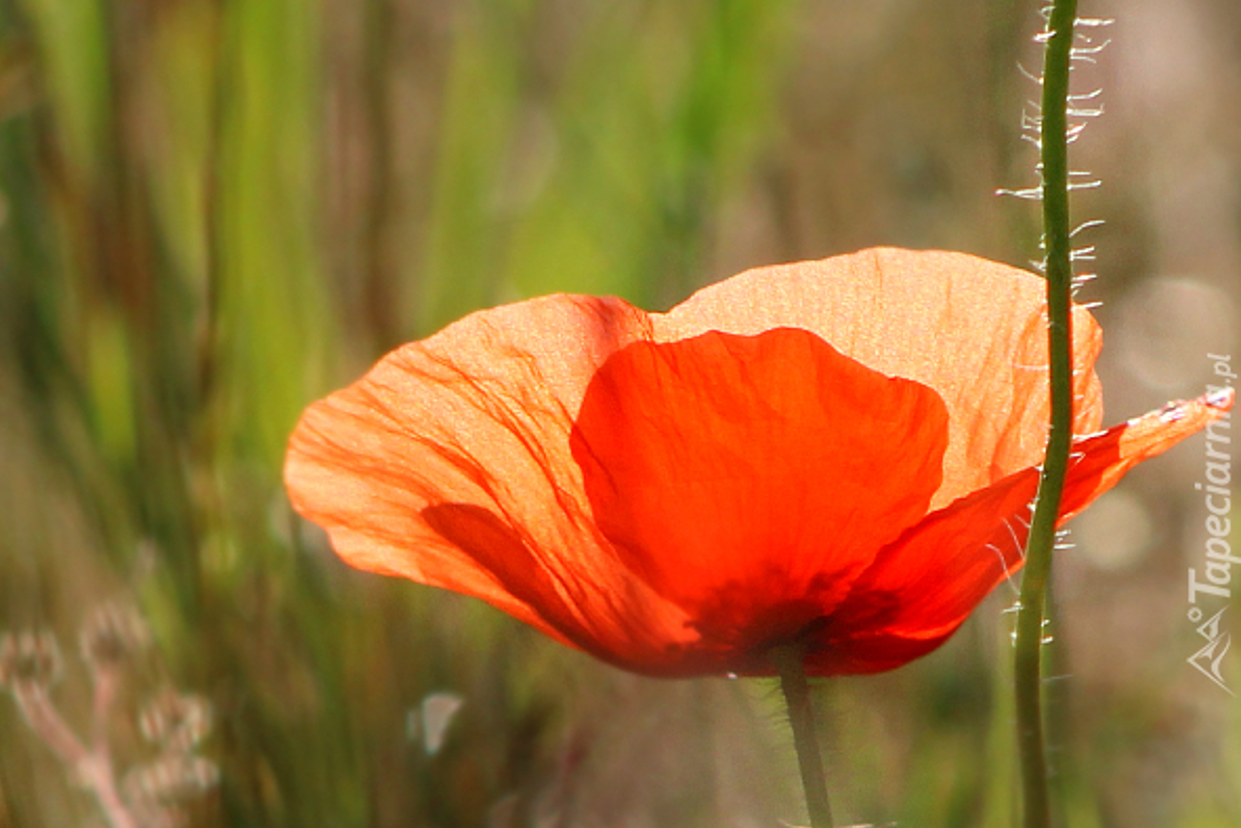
The red poppy flower is how far from the camera? Depth: 228 millimeters.
Say the depth of the poppy petal at (x=922, y=339). Its depth is about 248 millimeters.
Which is further off, the hairy flower stem at (x=1044, y=797) or the spot at pixel (x=897, y=295)? It's the spot at pixel (x=897, y=295).
What's the z-distance of the spot at pixel (x=903, y=322) from the camera? Roughly 248 millimeters from the viewpoint.
Looking at this photo, what's the depth of the spot at pixel (x=647, y=555)? Roughly 232 millimeters.
